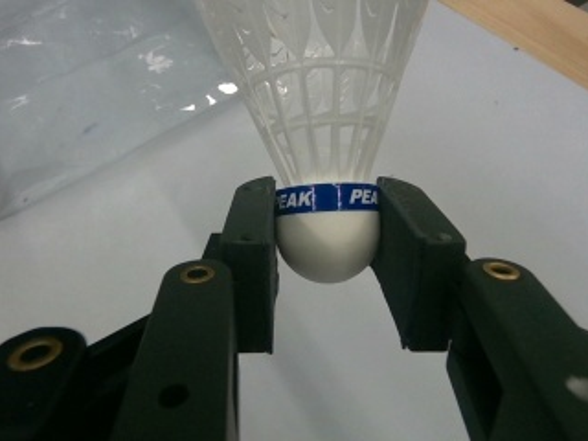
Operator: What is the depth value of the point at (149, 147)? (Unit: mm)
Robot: Estimated at 272 mm.
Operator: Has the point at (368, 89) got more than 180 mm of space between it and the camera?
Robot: No.
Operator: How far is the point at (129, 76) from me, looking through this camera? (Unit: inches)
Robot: I'd estimate 12.2 in.
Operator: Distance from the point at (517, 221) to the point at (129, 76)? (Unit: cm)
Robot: Around 29.0 cm.
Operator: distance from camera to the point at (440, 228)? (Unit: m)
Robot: 0.082 m, roughly.
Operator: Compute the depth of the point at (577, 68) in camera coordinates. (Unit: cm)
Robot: About 29.6 cm.
